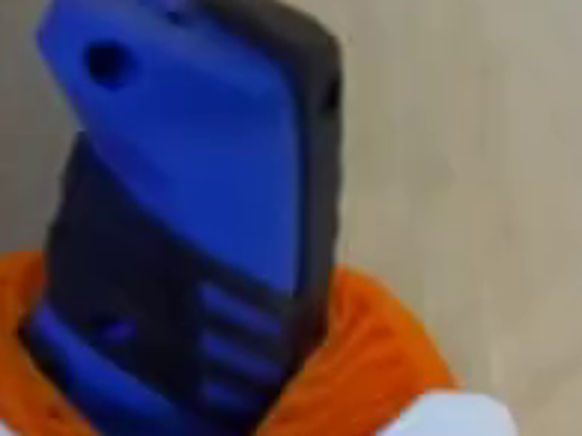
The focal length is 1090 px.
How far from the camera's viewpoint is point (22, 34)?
21.2 cm

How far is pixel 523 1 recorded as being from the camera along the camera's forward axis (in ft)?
0.951

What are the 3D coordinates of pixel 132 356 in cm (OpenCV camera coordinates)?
(-2.5, 2.2, 17.1)

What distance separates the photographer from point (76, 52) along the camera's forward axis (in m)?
0.159

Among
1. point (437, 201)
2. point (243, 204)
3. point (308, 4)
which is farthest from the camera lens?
point (437, 201)

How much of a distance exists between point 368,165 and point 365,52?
28 mm

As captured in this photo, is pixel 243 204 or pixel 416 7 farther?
pixel 416 7

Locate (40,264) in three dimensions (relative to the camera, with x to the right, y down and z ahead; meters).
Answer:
(-0.043, 0.008, 0.182)

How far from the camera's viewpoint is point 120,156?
163mm

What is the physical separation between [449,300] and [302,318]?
0.134m

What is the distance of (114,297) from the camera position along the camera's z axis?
16.9 cm

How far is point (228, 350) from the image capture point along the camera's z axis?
0.559ft

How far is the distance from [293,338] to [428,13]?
12.6cm

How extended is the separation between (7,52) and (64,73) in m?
0.057

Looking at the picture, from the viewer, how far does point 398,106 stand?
27.4 cm

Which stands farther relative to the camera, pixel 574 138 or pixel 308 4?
pixel 574 138

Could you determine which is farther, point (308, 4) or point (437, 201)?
point (437, 201)

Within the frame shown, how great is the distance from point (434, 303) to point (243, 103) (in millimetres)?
150

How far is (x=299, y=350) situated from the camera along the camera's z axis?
0.173 meters

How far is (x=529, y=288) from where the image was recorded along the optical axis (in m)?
0.318

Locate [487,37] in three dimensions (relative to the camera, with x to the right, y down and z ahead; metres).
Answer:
(0.049, -0.046, 0.286)

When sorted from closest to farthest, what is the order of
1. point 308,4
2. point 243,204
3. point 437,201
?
point 243,204, point 308,4, point 437,201
